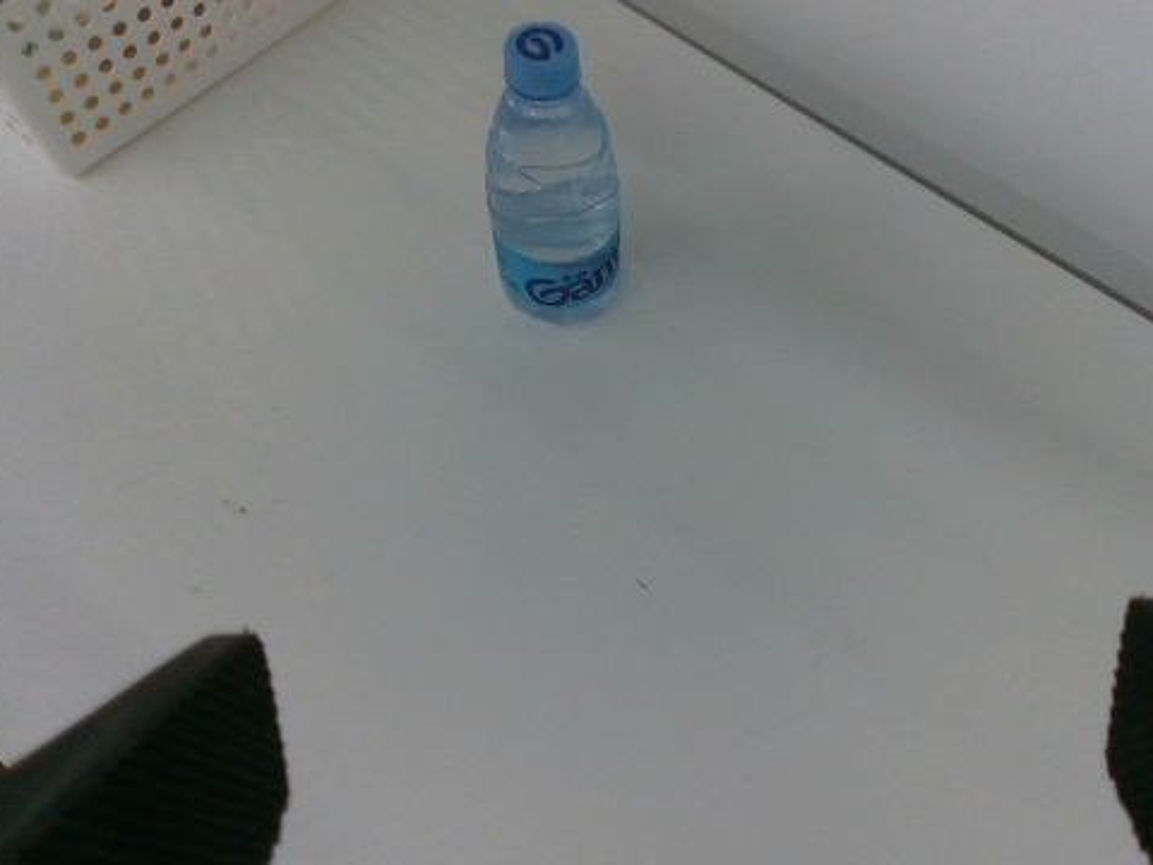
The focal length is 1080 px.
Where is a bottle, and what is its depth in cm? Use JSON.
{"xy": [548, 179], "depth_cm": 48.2}
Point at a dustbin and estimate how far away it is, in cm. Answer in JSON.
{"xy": [116, 68], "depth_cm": 59.3}
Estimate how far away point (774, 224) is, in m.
0.620
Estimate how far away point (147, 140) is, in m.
0.617
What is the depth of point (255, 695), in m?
0.118
